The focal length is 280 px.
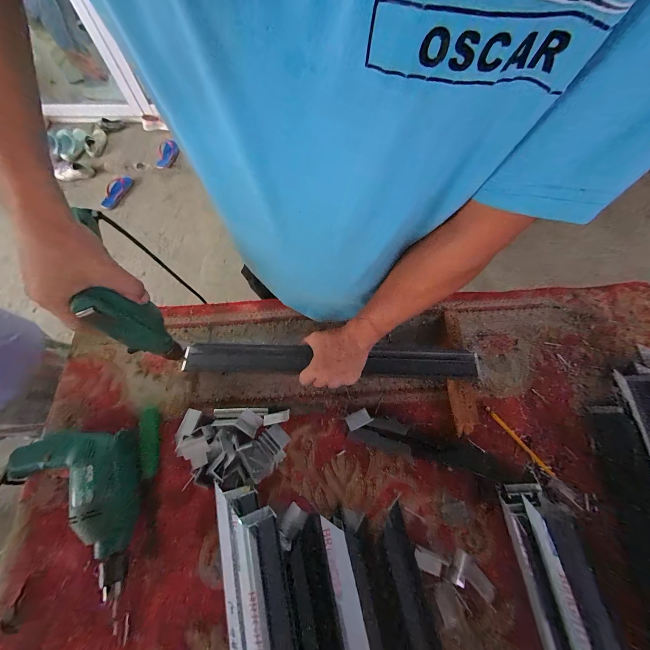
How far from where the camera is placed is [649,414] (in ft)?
1.446

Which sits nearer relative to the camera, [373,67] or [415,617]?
[373,67]

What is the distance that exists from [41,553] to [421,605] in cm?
56.5

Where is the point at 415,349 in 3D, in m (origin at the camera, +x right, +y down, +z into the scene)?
(0.176, 0.047, 0.535)

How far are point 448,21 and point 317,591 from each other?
568 millimetres

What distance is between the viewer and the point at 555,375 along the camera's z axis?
53.0 centimetres

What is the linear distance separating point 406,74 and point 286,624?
1.813ft

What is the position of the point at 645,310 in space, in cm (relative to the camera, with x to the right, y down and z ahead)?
(68.5, -3.1, 58.8)

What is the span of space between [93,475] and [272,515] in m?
0.267

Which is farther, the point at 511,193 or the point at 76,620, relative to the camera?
the point at 76,620

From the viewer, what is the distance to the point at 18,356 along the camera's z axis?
592 millimetres

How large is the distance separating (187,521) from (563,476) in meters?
0.623

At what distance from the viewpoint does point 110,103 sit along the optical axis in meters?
1.848

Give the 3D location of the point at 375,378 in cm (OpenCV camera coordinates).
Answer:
(9.6, 10.3, 52.5)

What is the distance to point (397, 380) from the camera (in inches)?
20.55

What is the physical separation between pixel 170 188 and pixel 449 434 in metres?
2.009

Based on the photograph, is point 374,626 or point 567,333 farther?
point 567,333

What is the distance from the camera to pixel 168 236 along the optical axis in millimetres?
1636

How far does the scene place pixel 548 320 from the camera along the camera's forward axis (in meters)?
0.578

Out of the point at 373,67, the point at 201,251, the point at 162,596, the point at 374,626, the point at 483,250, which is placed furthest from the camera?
the point at 201,251

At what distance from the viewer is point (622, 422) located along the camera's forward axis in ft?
1.522

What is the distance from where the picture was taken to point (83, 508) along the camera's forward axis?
38.3 cm

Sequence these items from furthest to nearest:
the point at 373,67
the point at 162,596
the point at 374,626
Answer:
the point at 162,596 > the point at 374,626 > the point at 373,67
